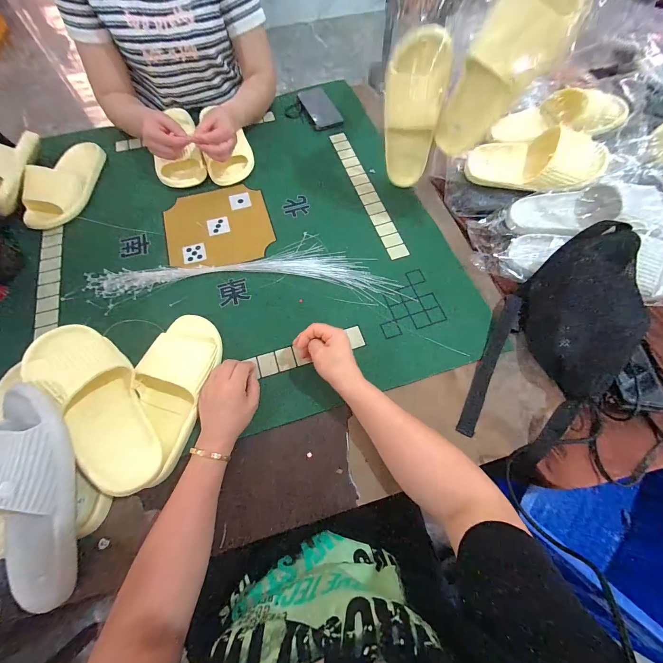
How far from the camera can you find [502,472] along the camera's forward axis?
1.349 feet

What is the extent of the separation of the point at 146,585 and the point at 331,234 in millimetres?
595

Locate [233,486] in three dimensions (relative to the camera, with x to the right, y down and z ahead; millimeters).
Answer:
(-138, 219, 422)

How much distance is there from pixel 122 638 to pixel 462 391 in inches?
19.54

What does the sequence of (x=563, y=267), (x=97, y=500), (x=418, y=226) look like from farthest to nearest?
(x=418, y=226) → (x=563, y=267) → (x=97, y=500)

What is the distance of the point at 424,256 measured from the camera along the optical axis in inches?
22.93

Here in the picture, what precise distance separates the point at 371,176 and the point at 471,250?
0.934ft

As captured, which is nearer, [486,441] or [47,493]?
[47,493]

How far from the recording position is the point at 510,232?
570 mm

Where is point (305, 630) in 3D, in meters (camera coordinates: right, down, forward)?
(-0.024, 0.269, 0.267)

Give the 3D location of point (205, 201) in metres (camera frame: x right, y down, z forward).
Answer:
(-0.284, -0.292, 0.669)

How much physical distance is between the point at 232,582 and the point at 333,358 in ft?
1.172

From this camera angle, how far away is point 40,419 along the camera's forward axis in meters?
0.362

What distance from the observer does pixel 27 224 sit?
0.649 m

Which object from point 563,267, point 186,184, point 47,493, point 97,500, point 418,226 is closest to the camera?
point 47,493

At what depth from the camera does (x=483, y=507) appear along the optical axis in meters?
0.338

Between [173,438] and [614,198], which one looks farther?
[614,198]

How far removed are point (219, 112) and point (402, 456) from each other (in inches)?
28.97

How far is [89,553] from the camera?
42.0 cm

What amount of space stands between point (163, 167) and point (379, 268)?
0.548 metres

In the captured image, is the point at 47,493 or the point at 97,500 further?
the point at 97,500

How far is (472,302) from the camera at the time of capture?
532 mm

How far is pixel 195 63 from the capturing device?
0.724 meters
